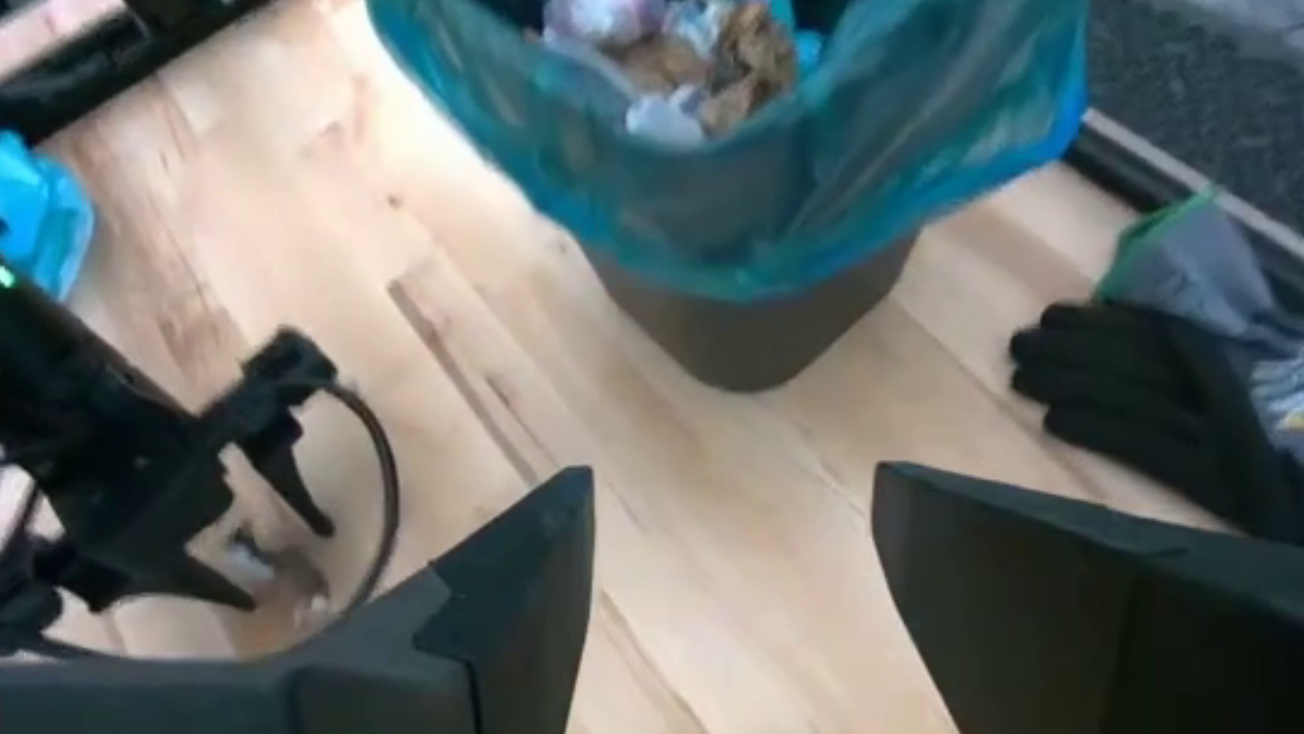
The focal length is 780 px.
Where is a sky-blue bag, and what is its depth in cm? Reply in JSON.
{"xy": [936, 104], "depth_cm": 23.3}
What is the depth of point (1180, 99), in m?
0.703
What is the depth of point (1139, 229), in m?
0.410
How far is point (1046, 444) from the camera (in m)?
0.386
